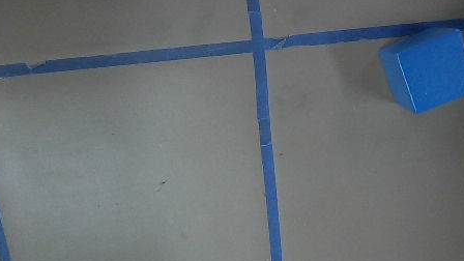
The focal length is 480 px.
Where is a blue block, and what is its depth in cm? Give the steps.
Position in the image: (426, 65)
Endpoints: (416, 35), (441, 104)
Size in the image = √((441 − 416)² + (104 − 35)²) = 73 px
Physical size ≈ 5.7 cm
Distance from the camera = focal length × physical size / size in the image = 480 × 5.7 / 73 = 37.5 cm
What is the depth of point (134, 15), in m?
0.389
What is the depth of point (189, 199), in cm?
43.1
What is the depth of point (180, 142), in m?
0.417
